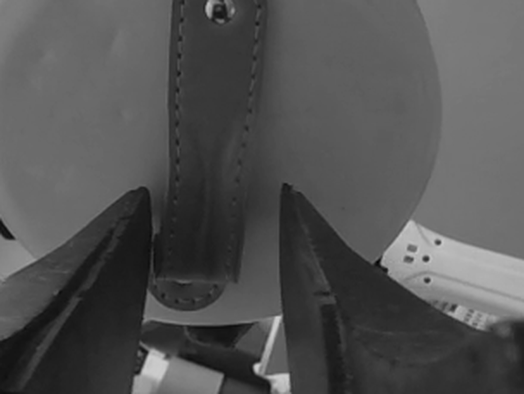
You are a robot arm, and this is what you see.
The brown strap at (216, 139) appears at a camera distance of 13.9cm.
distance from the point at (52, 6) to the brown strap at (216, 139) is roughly 4.2cm
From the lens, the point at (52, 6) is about 12.9cm away.
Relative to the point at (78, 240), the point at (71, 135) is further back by 3.1cm.
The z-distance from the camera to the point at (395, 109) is 14.6cm.
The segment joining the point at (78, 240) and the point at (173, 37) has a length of 4.4cm.
